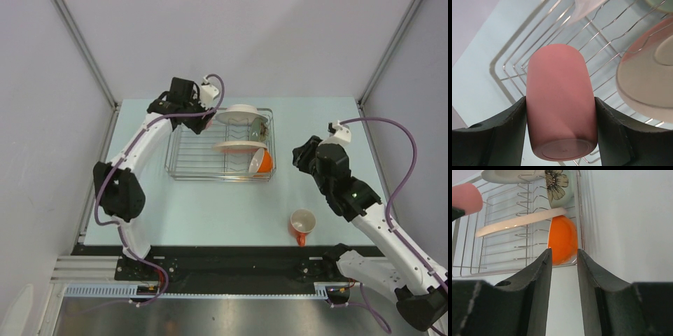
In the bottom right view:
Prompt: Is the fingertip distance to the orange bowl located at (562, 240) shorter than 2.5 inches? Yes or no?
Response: No.

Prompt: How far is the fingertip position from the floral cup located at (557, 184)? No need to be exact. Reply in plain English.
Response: 9 inches.

